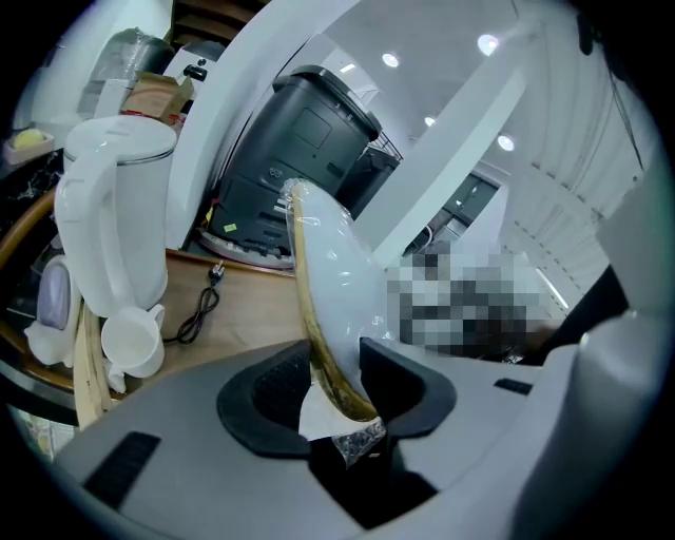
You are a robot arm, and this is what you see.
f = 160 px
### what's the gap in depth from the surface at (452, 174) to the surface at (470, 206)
Around 3.921 meters.

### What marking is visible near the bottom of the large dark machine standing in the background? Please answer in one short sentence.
There is a small yellow-green mark near the bottom of the machine.

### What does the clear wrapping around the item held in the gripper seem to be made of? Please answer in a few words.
Thin transparent plastic.

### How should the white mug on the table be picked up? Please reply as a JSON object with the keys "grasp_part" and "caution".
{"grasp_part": "handle", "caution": "Grip it gently and keep it level in case it contains liquid."}

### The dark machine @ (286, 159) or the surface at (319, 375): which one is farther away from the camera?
The dark machine @ (286, 159).

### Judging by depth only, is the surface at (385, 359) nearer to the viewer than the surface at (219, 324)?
Yes.

